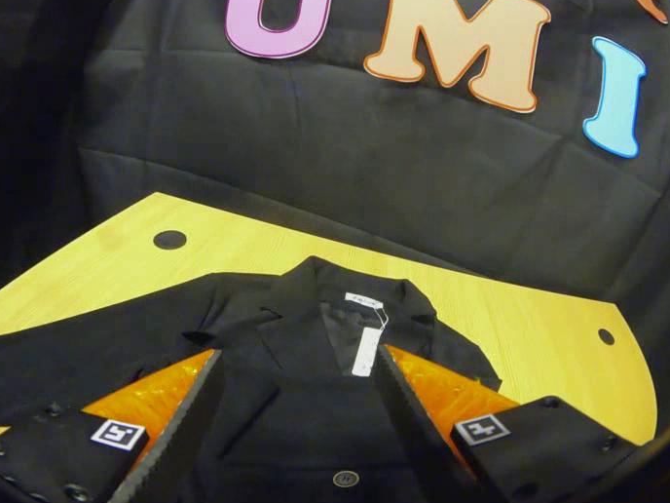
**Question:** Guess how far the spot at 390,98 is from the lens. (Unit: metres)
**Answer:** 0.587 metres

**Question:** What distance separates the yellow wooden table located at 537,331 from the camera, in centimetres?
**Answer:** 46.4 centimetres

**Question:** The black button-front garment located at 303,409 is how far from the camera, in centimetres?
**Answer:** 26.5 centimetres

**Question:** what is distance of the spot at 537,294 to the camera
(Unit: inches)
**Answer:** 22.6 inches

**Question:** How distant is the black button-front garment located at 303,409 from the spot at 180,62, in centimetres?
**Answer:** 88.8 centimetres

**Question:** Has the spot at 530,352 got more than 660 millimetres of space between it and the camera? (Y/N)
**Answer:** N

